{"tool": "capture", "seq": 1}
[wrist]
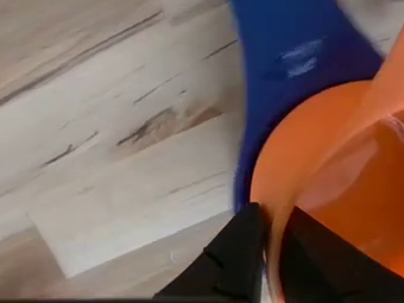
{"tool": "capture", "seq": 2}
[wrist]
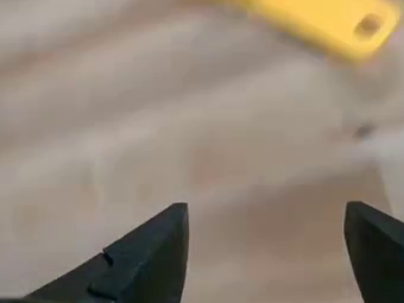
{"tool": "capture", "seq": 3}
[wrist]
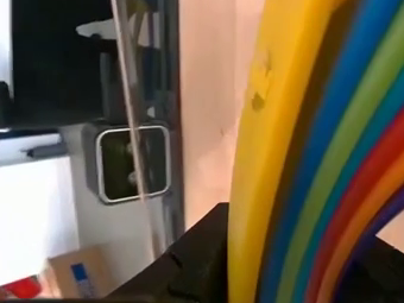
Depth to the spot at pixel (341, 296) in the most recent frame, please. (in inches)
2.9

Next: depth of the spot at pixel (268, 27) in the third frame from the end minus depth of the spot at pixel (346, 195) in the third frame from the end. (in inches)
1.2

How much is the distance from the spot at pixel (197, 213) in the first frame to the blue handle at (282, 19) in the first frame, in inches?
3.9

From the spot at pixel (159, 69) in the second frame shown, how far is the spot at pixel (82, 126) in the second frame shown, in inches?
2.2

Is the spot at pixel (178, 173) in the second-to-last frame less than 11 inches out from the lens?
yes

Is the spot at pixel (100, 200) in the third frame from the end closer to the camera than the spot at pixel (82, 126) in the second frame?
yes

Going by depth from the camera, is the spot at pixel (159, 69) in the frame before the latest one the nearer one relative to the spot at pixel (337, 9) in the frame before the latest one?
no

